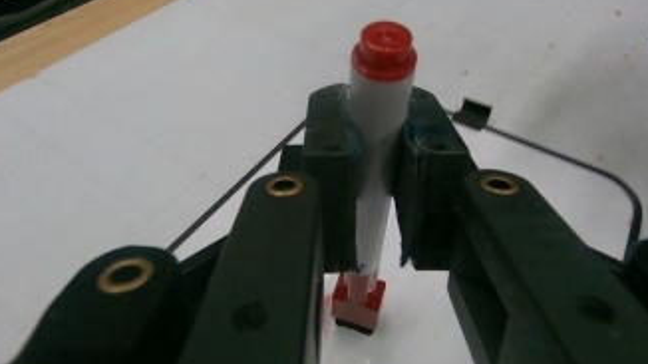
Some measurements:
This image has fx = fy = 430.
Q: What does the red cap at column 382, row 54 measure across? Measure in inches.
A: 0.5 in
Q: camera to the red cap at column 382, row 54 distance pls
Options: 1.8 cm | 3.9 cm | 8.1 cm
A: 8.1 cm
